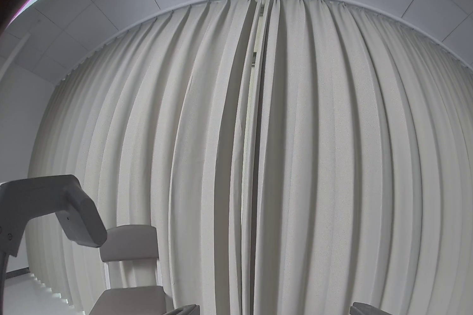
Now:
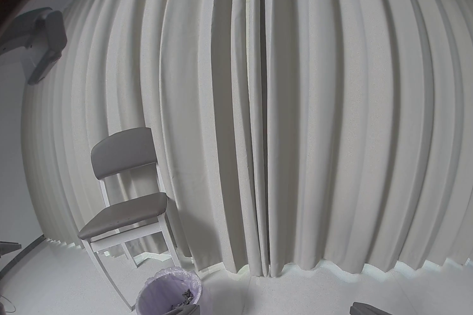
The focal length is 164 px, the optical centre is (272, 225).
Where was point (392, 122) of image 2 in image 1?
[353, 250]
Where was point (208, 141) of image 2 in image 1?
[205, 259]
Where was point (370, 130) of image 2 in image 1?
[334, 257]
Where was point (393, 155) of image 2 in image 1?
[354, 273]
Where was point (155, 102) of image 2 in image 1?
[163, 211]
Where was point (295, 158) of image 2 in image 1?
[275, 278]
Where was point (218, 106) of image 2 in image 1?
[216, 236]
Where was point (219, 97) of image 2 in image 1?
[218, 229]
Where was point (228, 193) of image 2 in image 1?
[220, 301]
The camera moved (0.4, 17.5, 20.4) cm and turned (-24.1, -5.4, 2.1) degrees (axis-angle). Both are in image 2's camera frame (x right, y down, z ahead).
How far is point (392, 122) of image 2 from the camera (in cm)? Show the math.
Same point in image 1: (353, 250)
Lens distortion: too large to triangulate
Depth by eye ≈ 44.0 cm
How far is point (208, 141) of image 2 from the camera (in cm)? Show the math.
Same point in image 1: (205, 259)
Lens distortion: too large to triangulate
Depth by eye ≈ 58.3 cm
